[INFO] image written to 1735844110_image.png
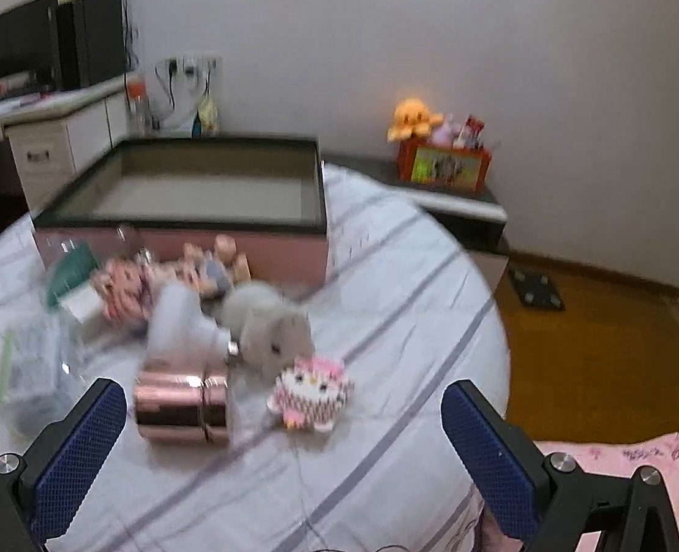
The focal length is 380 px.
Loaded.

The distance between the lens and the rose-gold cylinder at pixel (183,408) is 17.9 cm.
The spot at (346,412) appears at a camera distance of 23.1 cm.
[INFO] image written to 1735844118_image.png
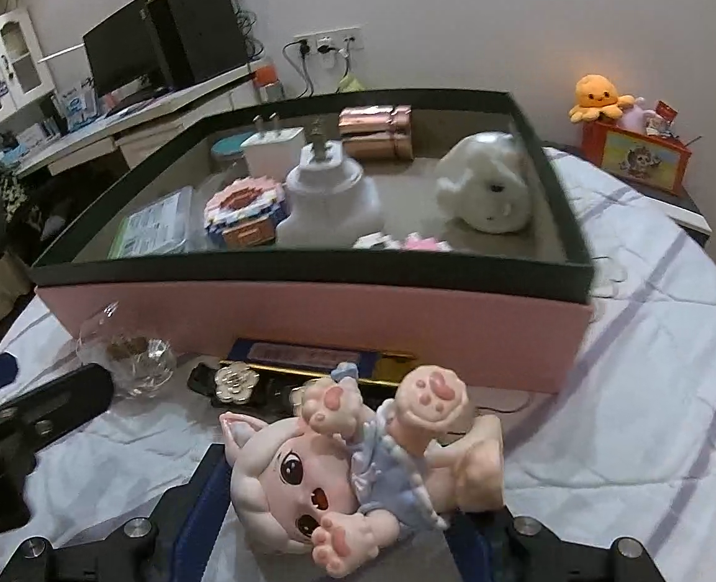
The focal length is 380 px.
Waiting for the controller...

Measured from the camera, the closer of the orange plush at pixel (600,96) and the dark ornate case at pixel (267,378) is the dark ornate case.
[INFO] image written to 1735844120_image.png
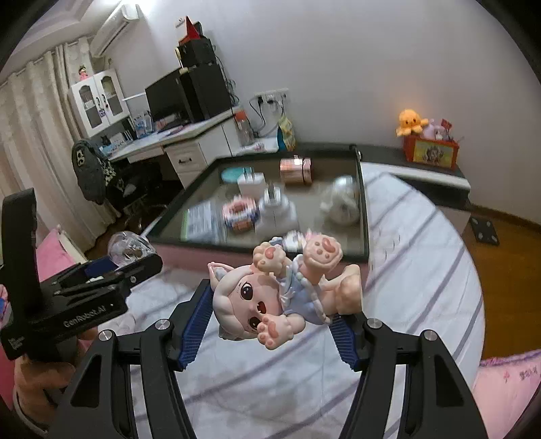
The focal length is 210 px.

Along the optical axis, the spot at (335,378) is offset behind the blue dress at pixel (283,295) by 5.2 cm.
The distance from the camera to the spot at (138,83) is 141.0 cm.
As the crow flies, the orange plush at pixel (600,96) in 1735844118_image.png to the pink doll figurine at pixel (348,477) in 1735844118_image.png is 118.4 cm.
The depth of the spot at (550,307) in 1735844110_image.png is 151.3 cm.
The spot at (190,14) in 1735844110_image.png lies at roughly 113.9 cm from the camera.
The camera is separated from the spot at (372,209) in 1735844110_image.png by 44.8 cm.
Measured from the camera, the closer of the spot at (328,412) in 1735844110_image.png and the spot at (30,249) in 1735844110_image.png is the spot at (328,412) in 1735844110_image.png.
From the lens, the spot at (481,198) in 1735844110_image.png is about 133.3 cm away.
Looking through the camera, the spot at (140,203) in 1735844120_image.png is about 177.5 cm away.
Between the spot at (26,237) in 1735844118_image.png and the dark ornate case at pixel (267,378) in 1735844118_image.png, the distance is 185.0 cm.
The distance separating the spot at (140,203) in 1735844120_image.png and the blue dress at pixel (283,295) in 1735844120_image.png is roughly 212.3 cm.
